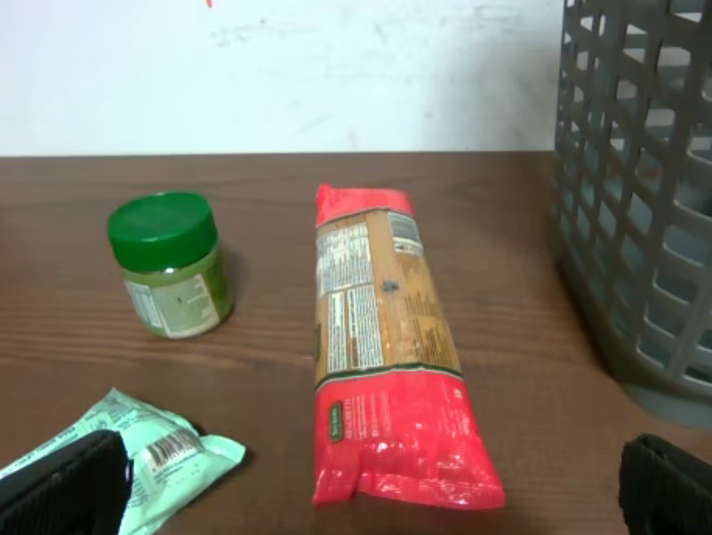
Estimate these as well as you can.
To hold on to the green-lidded jar for as long as possible while panning, which way should the camera go, right or left?

left

Which of the green-lidded jar or the pale green pouch has the larger y coordinate if y increases upward in the image?

the green-lidded jar

If the items were numbered upward starting from the bottom of the picture, which of the pale green pouch or the green-lidded jar gets the larger number?

the green-lidded jar

